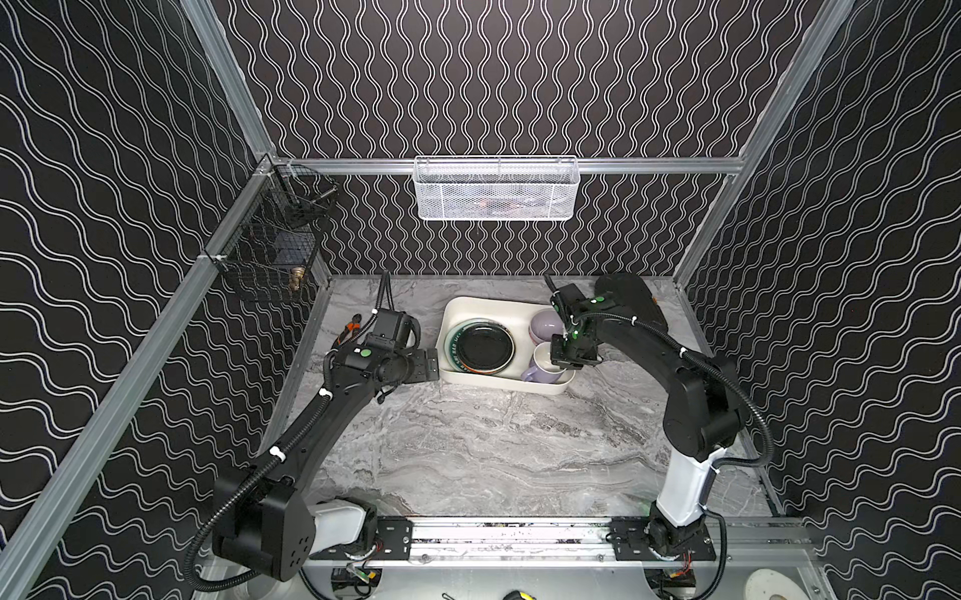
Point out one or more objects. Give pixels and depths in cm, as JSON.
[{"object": "black zipper case", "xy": [636, 292], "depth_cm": 111.0}, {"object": "white wire mesh basket", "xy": [542, 191], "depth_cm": 96.3}]
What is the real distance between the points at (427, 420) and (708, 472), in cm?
59.9
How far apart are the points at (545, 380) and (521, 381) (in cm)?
6.5
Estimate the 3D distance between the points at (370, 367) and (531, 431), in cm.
49.3
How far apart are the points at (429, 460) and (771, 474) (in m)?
0.803
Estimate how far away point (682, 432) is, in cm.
51.9
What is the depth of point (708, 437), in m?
0.509
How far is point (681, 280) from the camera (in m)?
1.240
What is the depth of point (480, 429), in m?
0.909
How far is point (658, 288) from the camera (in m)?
1.205
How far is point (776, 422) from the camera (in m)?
0.849
